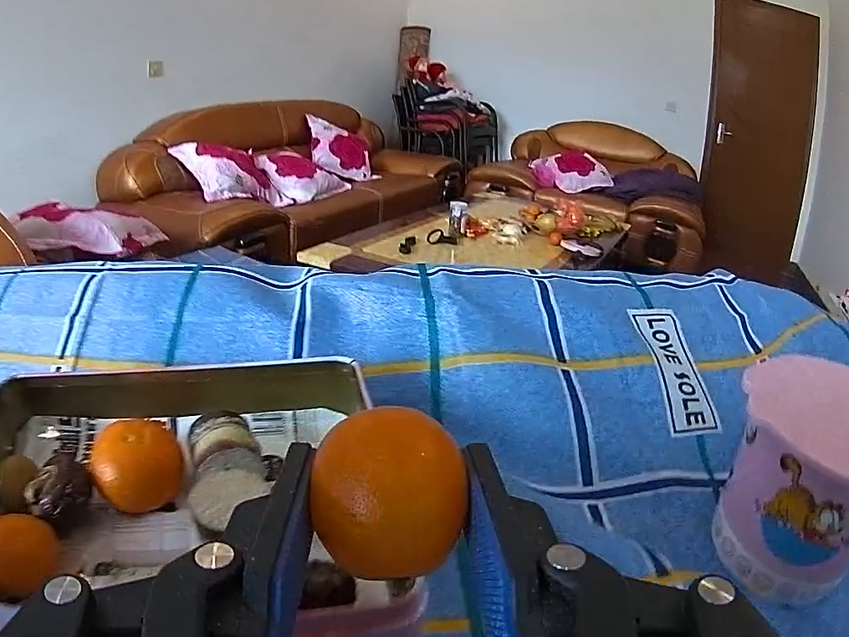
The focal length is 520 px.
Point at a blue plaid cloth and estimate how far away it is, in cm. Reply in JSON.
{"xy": [538, 366], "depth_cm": 27.6}
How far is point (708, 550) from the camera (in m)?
0.194
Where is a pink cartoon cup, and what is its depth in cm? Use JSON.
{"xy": [789, 536], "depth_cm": 14.7}
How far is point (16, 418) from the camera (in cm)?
23.1
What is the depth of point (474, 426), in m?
0.266
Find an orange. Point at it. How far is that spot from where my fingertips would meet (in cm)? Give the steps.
Where the fingertips would meet: pixel (388, 466), depth ~ 12.9 cm
Orange: pixel (389, 475), depth ~ 10.0 cm
Forward = object depth - fingertip depth = 10.0 - 12.9 = -2.9 cm
Right of the fingertips ~ 0.0 cm
Down from the fingertips ~ -0.7 cm
Distance = sqrt(forward**2 + right**2 + down**2) = sqrt((-2.9)**2 + 0.0**2 + (-0.7)**2) = 3.0 cm
